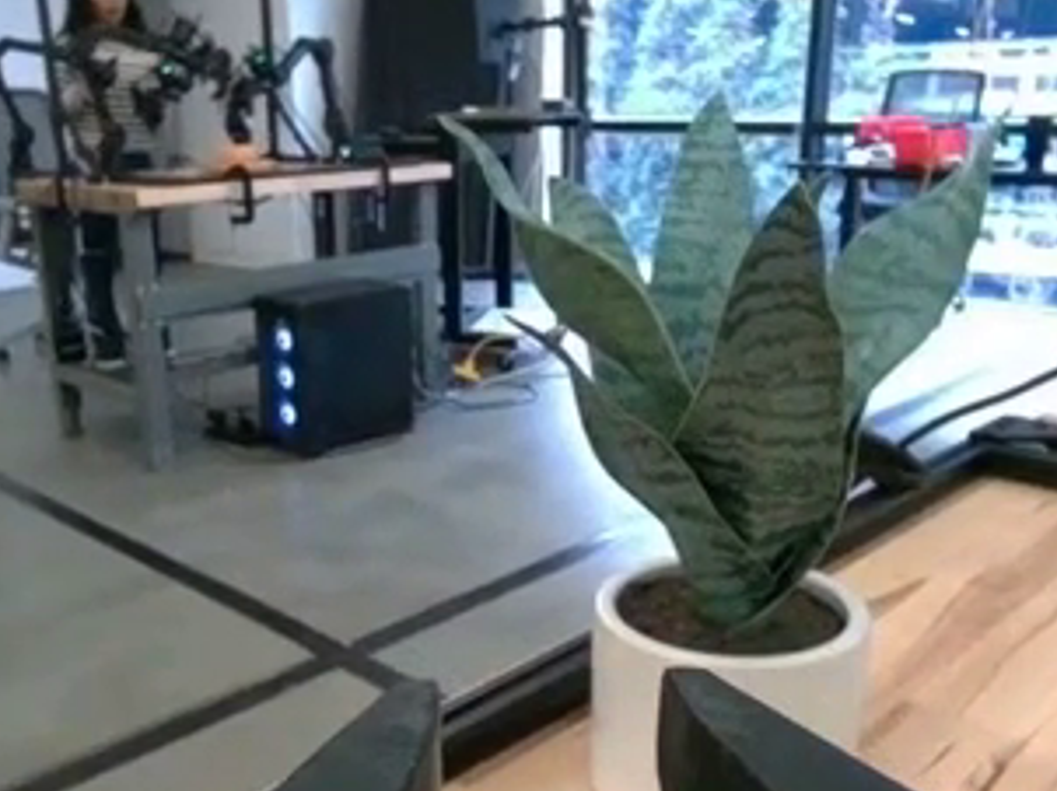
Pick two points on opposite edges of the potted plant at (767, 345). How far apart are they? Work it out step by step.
Actual size: about 22.8 cm
Edges: (712, 103), (857, 741)
Size in pixels = sqrt((857 - 712)^2 + (741 - 103)^2) = 654 px
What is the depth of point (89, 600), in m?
2.692
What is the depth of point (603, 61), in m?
4.974
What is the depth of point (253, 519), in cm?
316.2
